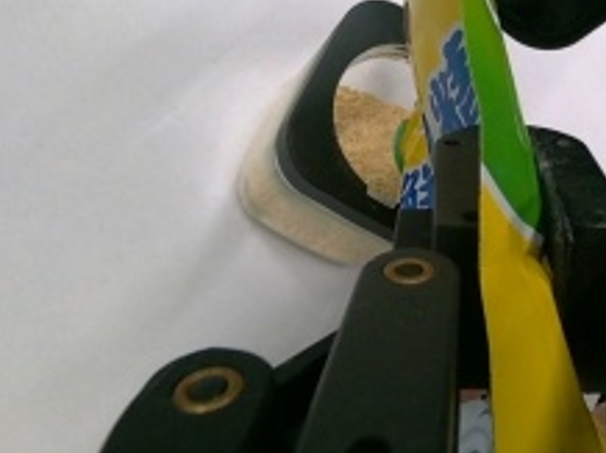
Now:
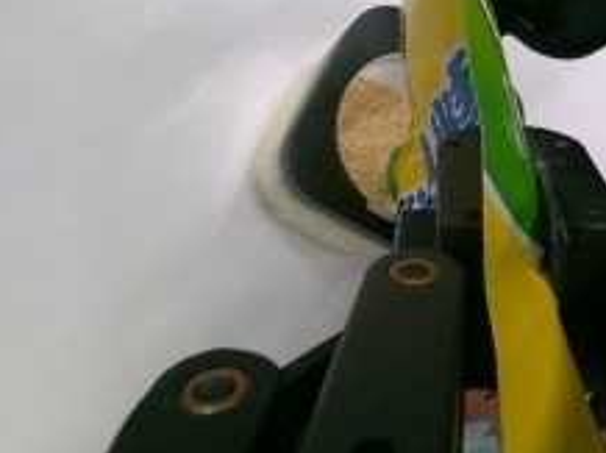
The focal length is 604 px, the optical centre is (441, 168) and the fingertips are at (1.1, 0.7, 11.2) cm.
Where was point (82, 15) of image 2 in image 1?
[64, 25]
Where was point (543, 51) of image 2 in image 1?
[529, 43]
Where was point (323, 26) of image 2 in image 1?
[306, 40]
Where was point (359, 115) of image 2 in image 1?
[348, 122]
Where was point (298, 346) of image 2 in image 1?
[291, 347]
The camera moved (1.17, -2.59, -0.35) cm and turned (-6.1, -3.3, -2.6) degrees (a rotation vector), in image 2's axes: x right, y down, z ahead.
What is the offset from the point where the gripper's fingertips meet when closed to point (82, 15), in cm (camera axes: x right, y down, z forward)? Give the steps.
In image 1: (64, 25)
Lens distortion: small
With the camera's turn undone = (64, 25) rotated by (6.1, 3.3, 2.6) degrees = (108, -55)
Parallax in y = -55 - 15 = -70 px
Pixels from centre = -55 - 168 = -223 px
Depth = (focal length · move down - pixels from centre · move ahead) / parallax = (604 · (-2.59) - (-223) · (-0.35)) / (-70) = (-1564.36 - 78.05) / (-70) = -1642.41 / (-70) = 23.5 cm
Right of the camera ≈ -14.2 cm
Down from the camera ≈ -6.0 cm
Offset = (right, down, depth) - fingertips = (-14.2, -6.0, 23.5) - (1.1, 0.7, 11.2) = (-15.3, -6.7, 12.3) cm
Is that point where the fingertips would close? no
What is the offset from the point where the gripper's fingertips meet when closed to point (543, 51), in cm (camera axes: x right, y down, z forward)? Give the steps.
In image 1: (529, 43)
Lens distortion: small
With the camera's turn undone = (529, 43) rotated by (6.1, 3.3, 2.6) degrees = (575, -22)
Parallax in y = -22 - 51 = -73 px
Pixels from centre = -22 - 168 = -190 px
Depth = (focal length · move down - pixels from centre · move ahead) / parallax = (604 · (-2.59) - (-190) · (-0.35)) / (-73) = (-1564.36 - 66.5) / (-73) = -1630.86 / (-73) = 22.3 cm
Right of the camera = (x - centre x) · depth / focal length = (543 - 441) · 22.3 / 604 = 3.8 cm
Down from the camera = (y - centre y) · depth / focal length = (51 - 168) · 22.3 / 604 = -4.3 cm
Offset = (right, down, depth) - fingertips = (3.8, -4.3, 22.3) - (1.1, 0.7, 11.2) = (2.7, -5.0, 11.1) cm
Is that point where the fingertips would close? no
